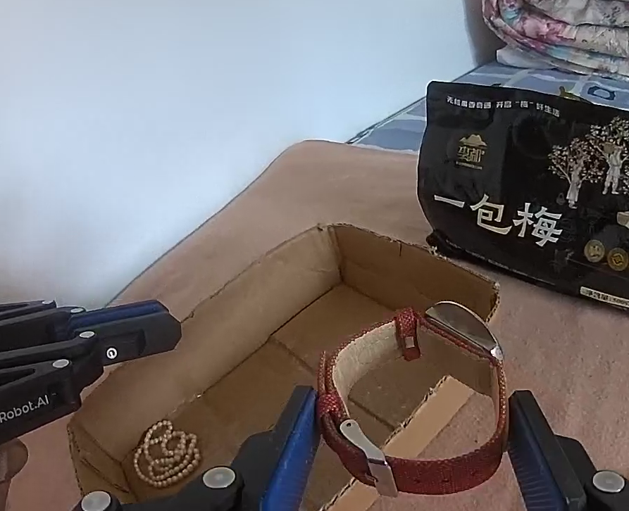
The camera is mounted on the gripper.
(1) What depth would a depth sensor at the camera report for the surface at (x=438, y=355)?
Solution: 13.0 centimetres.
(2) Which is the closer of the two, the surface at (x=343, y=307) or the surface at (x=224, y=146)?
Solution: The surface at (x=343, y=307).
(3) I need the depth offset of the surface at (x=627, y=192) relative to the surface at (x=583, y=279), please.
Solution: -3.7 centimetres.
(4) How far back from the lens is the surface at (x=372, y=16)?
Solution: 68.6 centimetres.
